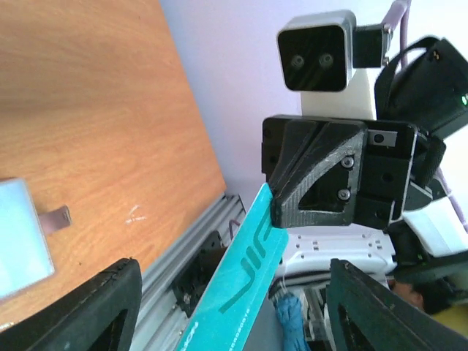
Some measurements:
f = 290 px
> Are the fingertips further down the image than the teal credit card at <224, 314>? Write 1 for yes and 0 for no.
0
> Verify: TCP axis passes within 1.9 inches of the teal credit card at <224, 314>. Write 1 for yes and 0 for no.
1
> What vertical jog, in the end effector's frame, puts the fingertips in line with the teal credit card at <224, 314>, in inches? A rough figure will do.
down 1
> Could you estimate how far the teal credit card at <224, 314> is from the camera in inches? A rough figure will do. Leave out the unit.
4
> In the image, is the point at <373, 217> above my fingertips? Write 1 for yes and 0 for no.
1
